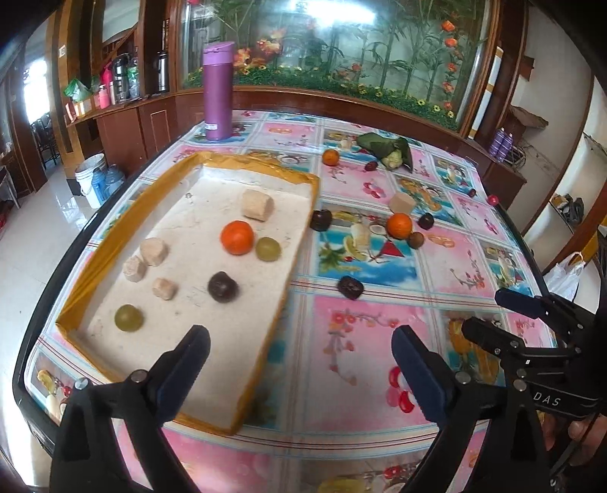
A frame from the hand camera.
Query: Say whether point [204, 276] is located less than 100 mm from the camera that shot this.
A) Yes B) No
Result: B
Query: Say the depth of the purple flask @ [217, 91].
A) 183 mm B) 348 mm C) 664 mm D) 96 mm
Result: B
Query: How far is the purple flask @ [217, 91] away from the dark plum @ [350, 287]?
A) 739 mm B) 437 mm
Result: B
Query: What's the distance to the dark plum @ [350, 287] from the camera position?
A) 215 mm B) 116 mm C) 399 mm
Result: A
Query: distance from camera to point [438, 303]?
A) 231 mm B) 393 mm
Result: A
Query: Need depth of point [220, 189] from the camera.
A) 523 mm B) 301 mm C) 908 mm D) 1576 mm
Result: B
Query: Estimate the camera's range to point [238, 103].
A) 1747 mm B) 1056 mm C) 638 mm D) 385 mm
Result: B
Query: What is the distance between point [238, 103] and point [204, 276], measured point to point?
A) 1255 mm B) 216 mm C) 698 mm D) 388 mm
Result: A
